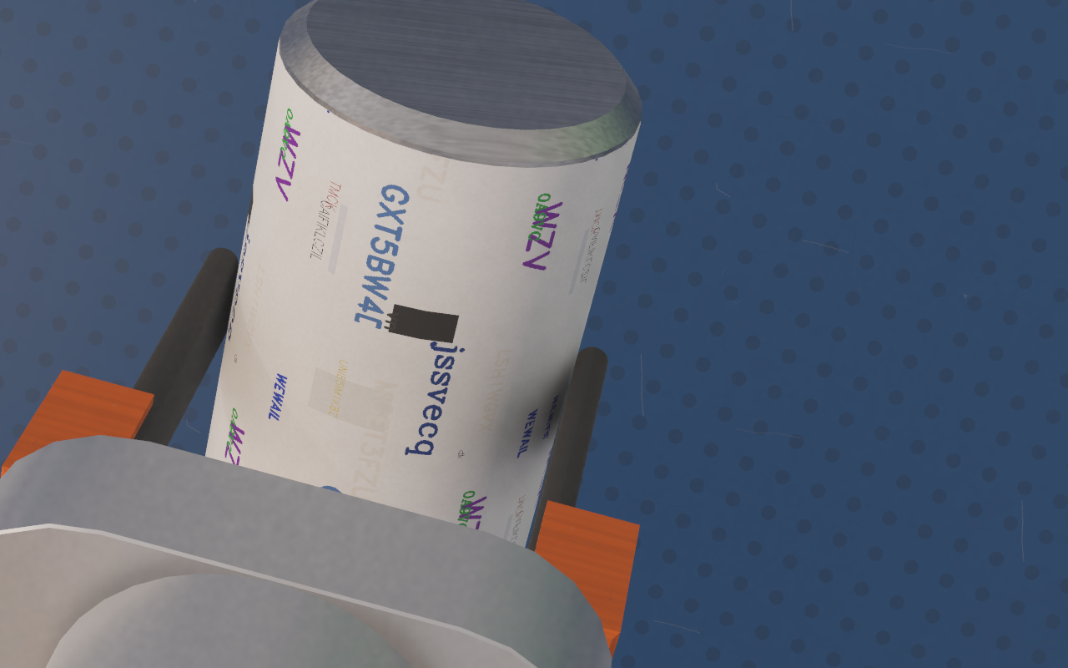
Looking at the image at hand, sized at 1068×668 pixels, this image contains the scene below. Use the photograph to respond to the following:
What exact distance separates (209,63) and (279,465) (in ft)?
3.067

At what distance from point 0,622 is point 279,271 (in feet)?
0.317

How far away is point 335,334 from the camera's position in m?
0.404

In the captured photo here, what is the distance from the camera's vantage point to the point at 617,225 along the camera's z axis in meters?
1.334

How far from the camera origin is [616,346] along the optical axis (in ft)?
4.394

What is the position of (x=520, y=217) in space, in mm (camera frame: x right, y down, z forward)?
(-2, -20, 391)

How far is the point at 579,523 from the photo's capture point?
0.380 m

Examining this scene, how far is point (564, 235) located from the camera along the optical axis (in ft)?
1.310

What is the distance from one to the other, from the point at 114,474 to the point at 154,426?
0.170 feet

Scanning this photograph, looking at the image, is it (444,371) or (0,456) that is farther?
(0,456)

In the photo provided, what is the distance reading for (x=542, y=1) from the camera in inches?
52.19

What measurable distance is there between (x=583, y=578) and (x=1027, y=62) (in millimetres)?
1019

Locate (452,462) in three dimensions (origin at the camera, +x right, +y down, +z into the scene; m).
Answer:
(-0.015, 0.023, 0.417)

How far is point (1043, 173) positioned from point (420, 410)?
98.1 cm

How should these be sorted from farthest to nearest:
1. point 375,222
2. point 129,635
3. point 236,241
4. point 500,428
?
point 236,241
point 500,428
point 375,222
point 129,635

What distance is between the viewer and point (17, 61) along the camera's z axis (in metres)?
1.329

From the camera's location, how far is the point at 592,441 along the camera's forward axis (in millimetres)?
1343

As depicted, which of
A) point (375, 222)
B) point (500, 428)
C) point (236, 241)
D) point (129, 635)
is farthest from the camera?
point (236, 241)

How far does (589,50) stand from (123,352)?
956 millimetres

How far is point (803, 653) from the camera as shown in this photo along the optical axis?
1351mm

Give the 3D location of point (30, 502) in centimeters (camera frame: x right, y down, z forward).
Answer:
(-7.3, 2.4, 33.1)

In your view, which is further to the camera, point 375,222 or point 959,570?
point 959,570

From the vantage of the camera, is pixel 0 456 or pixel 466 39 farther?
pixel 0 456
